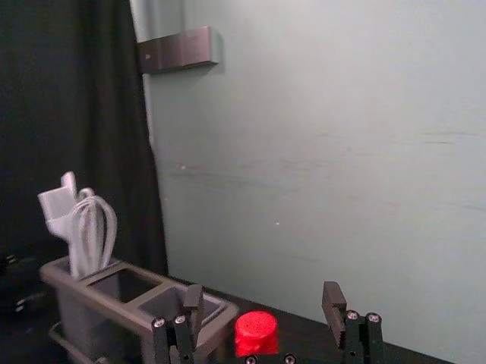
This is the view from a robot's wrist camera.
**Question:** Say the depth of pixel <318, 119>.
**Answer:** 70.3 centimeters.

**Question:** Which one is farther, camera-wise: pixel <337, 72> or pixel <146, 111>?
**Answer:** Pixel <146, 111>.

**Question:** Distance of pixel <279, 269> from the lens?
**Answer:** 83.7 centimeters.

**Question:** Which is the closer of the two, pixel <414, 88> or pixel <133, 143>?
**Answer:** Pixel <414, 88>.

